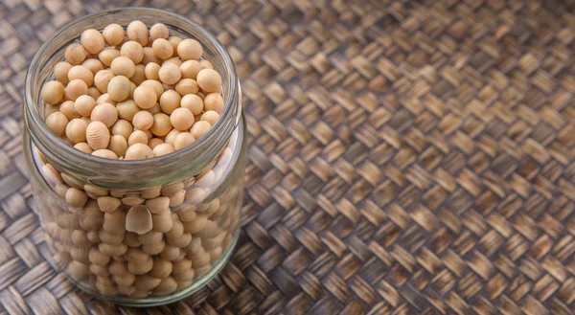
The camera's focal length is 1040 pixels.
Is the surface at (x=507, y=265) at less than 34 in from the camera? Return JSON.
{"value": true}
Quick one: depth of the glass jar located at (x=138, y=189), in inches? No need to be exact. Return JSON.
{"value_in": 13}
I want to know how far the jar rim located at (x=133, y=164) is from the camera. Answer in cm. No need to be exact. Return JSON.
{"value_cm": 31}
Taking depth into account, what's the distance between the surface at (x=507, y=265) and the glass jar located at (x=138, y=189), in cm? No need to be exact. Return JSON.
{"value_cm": 15}
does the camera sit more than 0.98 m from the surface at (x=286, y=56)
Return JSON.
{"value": false}
